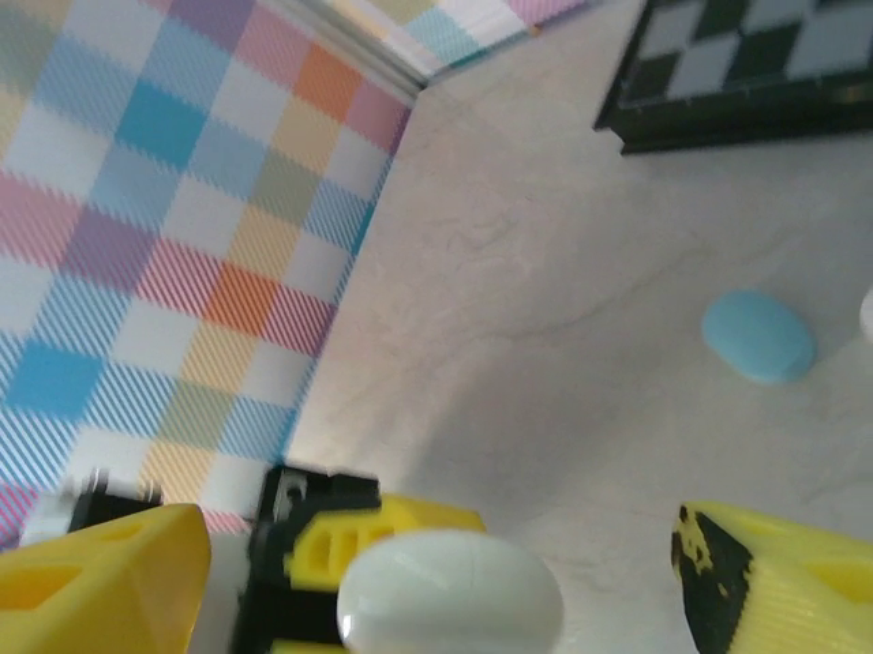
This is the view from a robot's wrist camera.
**Along the line the hand is pointing, how far ahead of the fingertips does the light blue case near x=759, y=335 lie?
Options: 7.7 inches | 1.0 inches | 3.8 inches | 1.9 inches**
7.7 inches

**I want to know how far the chessboard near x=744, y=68 is from the camera.
Options: 6.4 inches | 56.8 inches | 13.3 inches | 27.5 inches**
13.3 inches

**The light blue case sits on which side of the fingers, left or right?
Options: left | right**
right

**My fingers vs the chessboard: how far apart, left to right?
Options: 7.7 inches left | 7.7 inches right**
7.7 inches right

**Vertical offset of the chessboard w.r.t. gripper axis, gripper frame.
Options: 2.8 inches up | 2.8 inches down**
2.8 inches up

